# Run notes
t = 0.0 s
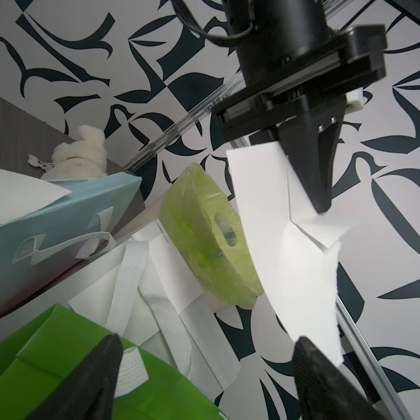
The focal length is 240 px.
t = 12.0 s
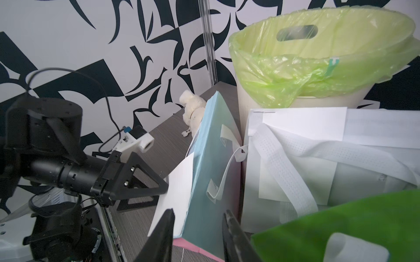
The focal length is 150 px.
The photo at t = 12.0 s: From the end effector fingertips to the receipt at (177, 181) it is 12.4 centimetres.
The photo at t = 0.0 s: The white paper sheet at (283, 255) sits 7.3 centimetres from the gripper's fingertips.
